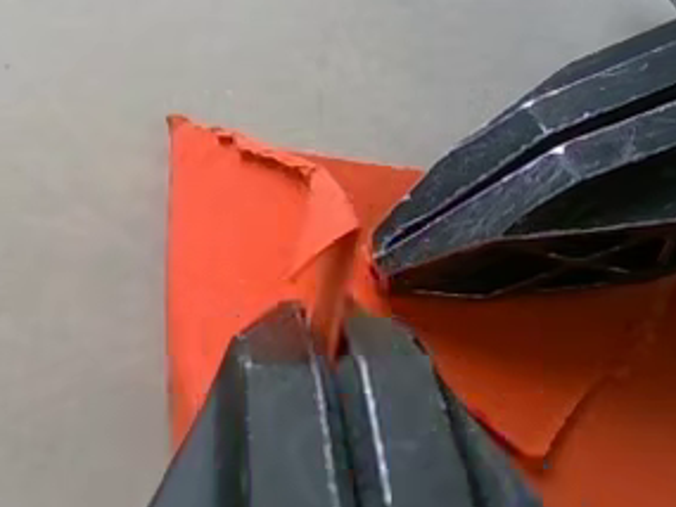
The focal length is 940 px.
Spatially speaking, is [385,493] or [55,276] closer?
[385,493]

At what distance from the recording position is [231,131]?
148 mm

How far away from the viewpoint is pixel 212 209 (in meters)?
0.136

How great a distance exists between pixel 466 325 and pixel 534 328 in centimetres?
1.1

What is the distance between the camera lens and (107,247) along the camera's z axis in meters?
0.133

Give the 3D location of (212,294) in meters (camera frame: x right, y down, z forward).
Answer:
(-0.017, 0.006, 0.126)

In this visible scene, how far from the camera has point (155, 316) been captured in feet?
0.422

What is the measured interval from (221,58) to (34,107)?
0.034 m

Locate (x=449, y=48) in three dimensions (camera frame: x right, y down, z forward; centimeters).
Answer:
(2.0, -3.8, 17.8)

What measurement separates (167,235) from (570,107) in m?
0.059

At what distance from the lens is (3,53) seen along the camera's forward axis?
0.489ft

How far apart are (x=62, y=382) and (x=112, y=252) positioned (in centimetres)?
2.2

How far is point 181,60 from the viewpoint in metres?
0.158

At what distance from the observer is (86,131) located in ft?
0.473

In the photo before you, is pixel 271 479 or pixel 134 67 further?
pixel 134 67

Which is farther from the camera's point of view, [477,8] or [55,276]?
[477,8]

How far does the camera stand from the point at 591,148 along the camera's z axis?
127 millimetres

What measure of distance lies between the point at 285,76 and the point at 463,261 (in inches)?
2.06

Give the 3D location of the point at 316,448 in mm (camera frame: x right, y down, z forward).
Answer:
(-2, 14, 68)

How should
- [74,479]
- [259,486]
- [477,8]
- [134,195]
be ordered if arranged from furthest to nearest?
1. [477,8]
2. [134,195]
3. [74,479]
4. [259,486]

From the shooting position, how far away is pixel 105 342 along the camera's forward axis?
0.125 metres

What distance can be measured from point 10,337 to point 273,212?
0.041 metres

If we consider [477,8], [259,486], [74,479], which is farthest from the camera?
[477,8]
